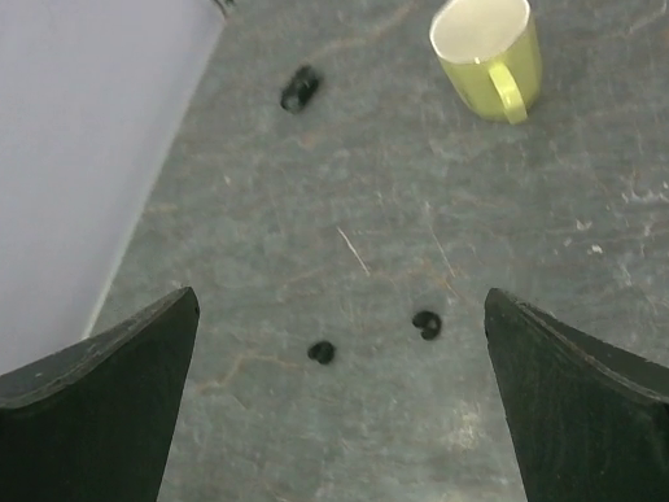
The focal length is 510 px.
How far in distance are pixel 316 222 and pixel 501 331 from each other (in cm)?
44.8

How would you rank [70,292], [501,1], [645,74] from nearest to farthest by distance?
[501,1] → [645,74] → [70,292]

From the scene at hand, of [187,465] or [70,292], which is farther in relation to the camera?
[70,292]

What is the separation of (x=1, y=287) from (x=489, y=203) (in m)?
0.630

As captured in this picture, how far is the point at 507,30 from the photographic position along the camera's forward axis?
40.3 centimetres

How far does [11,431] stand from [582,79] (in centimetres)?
52.1

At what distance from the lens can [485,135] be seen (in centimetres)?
50.0

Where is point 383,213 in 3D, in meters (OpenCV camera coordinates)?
(0.051, -0.040, 0.530)

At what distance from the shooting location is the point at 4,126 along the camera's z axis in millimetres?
648

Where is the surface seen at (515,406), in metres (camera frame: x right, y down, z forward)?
(0.044, 0.038, 0.123)

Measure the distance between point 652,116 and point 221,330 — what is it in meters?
0.484

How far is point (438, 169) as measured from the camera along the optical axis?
1.686ft

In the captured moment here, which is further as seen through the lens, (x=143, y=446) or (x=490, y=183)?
(x=490, y=183)

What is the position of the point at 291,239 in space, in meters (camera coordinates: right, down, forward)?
(-0.049, -0.014, 0.582)

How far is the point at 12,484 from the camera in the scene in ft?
0.225

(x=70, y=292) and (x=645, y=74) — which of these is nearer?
(x=645, y=74)

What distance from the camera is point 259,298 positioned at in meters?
0.575

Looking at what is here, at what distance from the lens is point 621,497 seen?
3.02 inches

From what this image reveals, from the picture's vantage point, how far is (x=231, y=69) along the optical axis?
2.482ft

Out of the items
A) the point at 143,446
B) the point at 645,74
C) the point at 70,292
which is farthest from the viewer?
the point at 70,292

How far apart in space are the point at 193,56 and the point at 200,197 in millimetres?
321

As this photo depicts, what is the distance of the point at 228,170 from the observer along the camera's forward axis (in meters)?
0.680

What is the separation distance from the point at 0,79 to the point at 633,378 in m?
0.764
